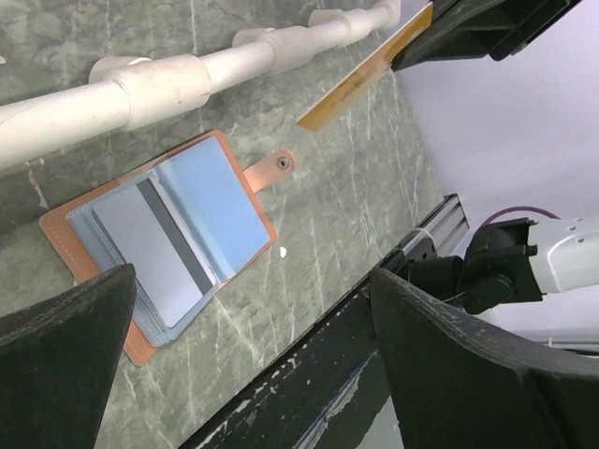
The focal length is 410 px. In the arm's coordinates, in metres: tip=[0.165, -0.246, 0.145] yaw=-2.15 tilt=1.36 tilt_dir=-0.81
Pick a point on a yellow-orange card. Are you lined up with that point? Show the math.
Yellow-orange card: at (367, 74)
Going straight down, the gripper lands at: (94, 312)
Error right in the image ≈ 0.062 m
Error up in the image ≈ 0.121 m
Image right, in the arm's axes = (cos(yaw), sin(yaw)) = (cos(-2.15), sin(-2.15)) = (-0.547, -0.837)
Image up, in the arm's axes = (-sin(yaw), cos(yaw)) = (0.837, -0.547)
Move = error right × image right + error up × image up = 0.062 × (-0.547, -0.837) + 0.121 × (0.837, -0.547) = (0.067, -0.118) m
Target = tip + move = (0.165, -0.246) + (0.067, -0.118) = (0.232, -0.364) m
Distance to move = √(0.067² + (-0.118)²) = 0.136 m
Lined up (within 0.02 m)? 0.136 ≥ 0.02, so no
